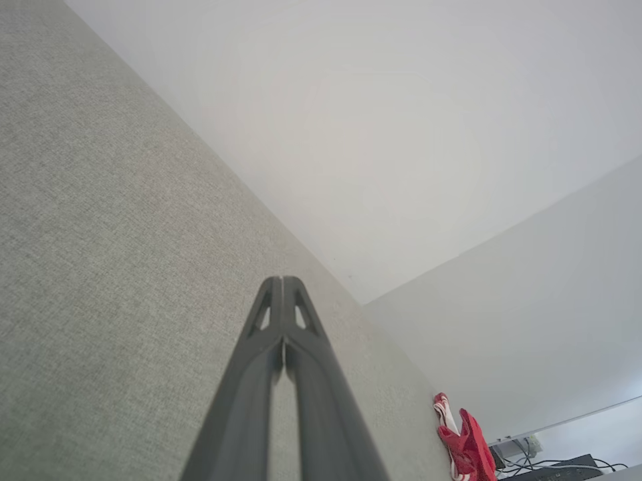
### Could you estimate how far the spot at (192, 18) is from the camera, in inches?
Depth: 18.4 in.

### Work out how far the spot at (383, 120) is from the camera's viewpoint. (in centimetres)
57.6 cm from the camera.

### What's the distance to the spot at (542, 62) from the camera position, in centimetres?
Looks like 51.8 cm.

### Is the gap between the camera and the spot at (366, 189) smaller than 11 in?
nope

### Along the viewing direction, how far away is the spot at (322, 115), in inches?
About 22.3 in from the camera.

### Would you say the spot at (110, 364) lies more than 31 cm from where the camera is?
nope

